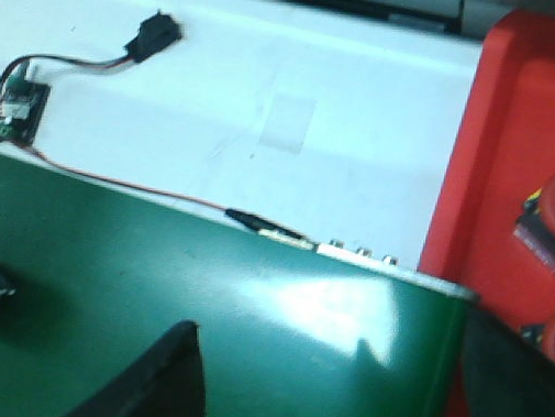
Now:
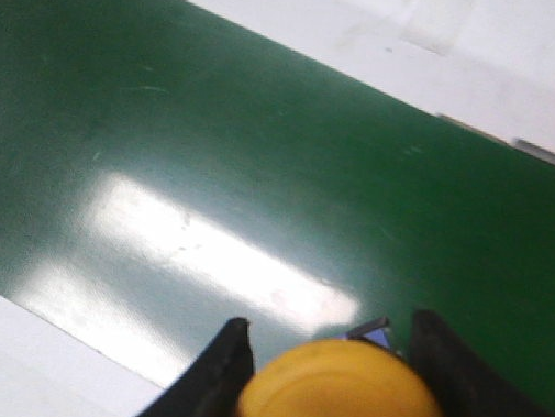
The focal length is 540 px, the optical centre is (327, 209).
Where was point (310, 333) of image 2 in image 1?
out of view
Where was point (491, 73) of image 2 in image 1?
[338, 161]
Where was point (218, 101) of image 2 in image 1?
[84, 253]
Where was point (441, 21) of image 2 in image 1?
[291, 123]
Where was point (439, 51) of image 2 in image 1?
[292, 150]
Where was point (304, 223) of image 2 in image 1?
hidden
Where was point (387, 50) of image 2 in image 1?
[250, 157]
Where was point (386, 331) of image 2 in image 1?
out of view
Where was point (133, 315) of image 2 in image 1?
out of view
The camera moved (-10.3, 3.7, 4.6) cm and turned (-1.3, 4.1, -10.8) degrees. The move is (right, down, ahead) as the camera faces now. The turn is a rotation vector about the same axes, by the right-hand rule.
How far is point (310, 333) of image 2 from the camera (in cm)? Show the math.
Match in image 1: out of view, so can't triangulate
Depth ≈ 20.9 cm
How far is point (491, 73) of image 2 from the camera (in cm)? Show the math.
Match in image 1: (338, 161)
Lens distortion: small
Corrected for the turn = (338, 161) rotated by (1.3, -4.1, 10.8) degrees = (310, 148)
Shift in x = 310 − 491 = -181 px
Pixels from centre = 310 − 327 = -17 px
Depth = (focal length × move right − pixels from centre × move ahead) / shift = (540 × (-10.3) − (-17) × 4.6) / (-181) = (-5562 − (-78.2)) / (-181) = -5483.8 / (-181) = 30.3 cm
